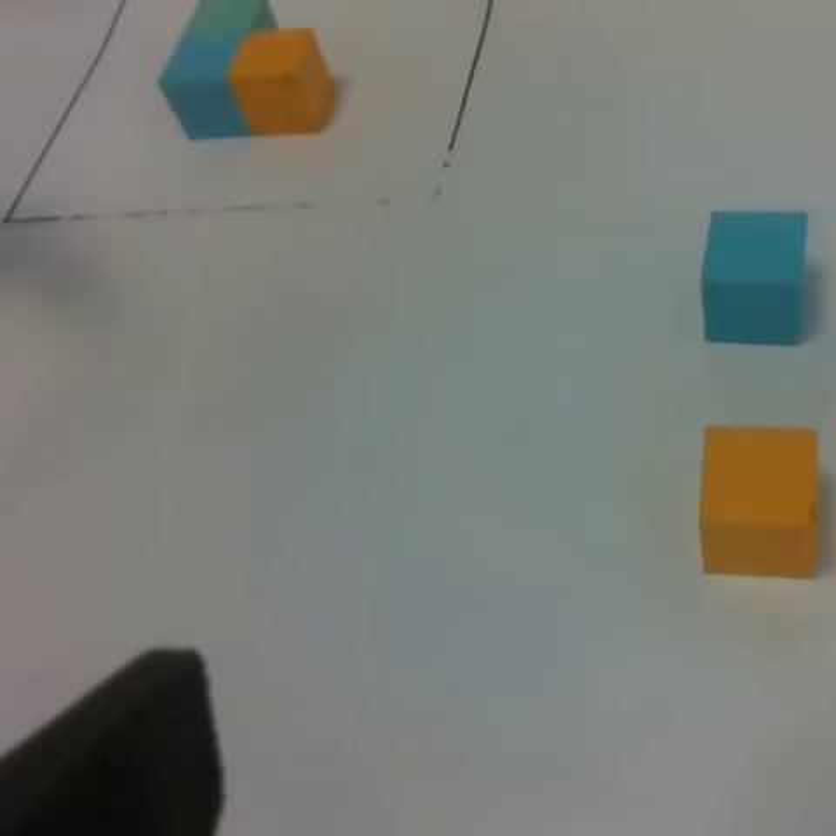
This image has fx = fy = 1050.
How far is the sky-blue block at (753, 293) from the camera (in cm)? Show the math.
Real size ≈ 5.2 cm
Endpoints: (753, 344), (755, 213)
Size in pixels = √((755 - 753)² + (344 - 213)²) = 131 px
Distance from the camera = focal length · real size / size in pixels = 1050 · 5.2 / 131 = 41.7 cm
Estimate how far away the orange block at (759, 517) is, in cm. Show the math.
Real size ≈ 5.1 cm
Endpoints: (759, 427), (759, 573)
Size in pixels = 573 - 427 = 146 px
Distance from the camera = focal length · real size / size in pixels = 1050 · 5.1 / 146 = 36.7 cm
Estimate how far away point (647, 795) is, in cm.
33.2
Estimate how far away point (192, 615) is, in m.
0.40
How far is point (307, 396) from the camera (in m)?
0.45
